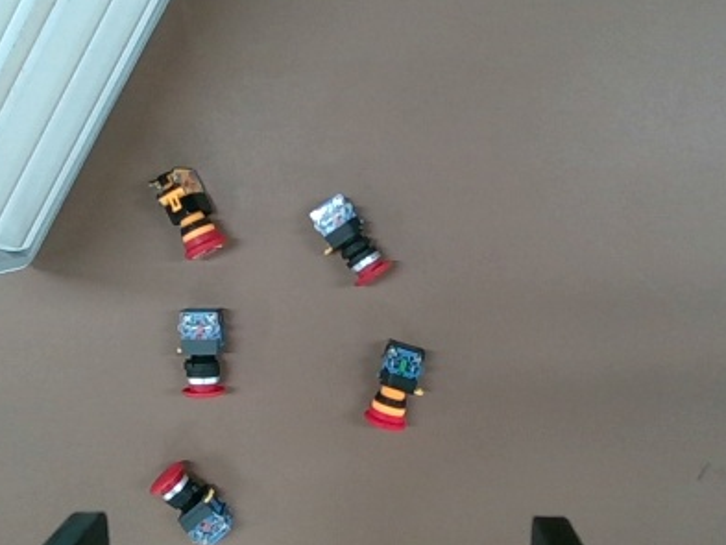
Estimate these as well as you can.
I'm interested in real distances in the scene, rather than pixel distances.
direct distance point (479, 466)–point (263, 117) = 38 cm.
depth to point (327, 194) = 64 cm.
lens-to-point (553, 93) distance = 63 cm.
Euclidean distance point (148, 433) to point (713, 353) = 53 cm.
